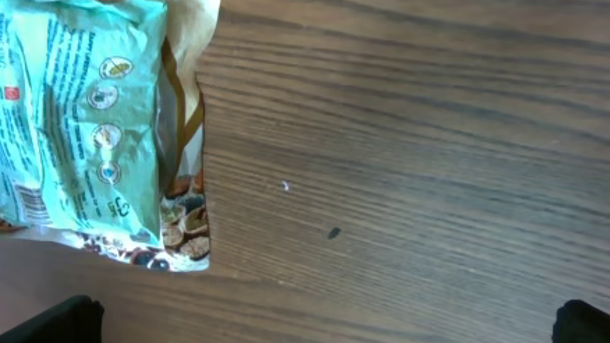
gripper-closest of the green packet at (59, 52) and the barcode: the green packet
